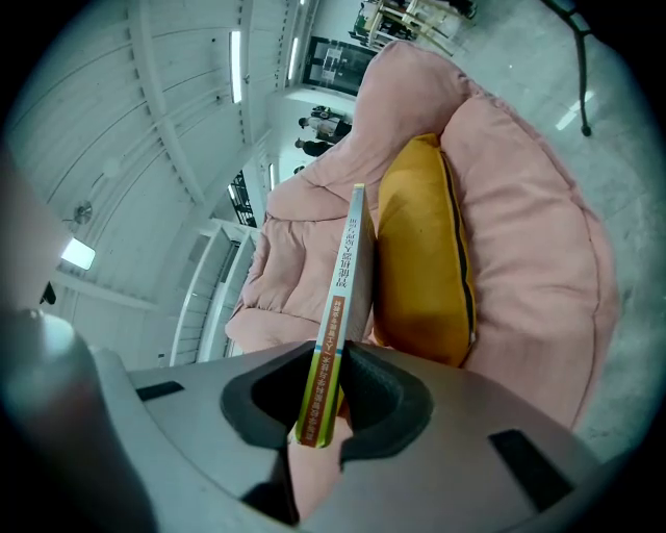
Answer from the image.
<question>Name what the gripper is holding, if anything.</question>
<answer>The gripper is holding a thin book or box with printed text along its narrow edge.</answer>
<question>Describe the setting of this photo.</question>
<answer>It is a large indoor space with a white ceiling, bright strip lights and a grey floor.</answer>
<question>The book at pixel x=344, y=303 and the point at x=249, y=286: distance? A rough figure will do. Tell me briefly.</question>
<answer>Roughly 54 cm.</answer>
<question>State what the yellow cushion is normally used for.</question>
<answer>It is normally used for resting or leaning against comfortably.</answer>
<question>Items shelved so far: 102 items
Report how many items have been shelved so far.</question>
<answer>So far, 102 items have been shelved.</answer>
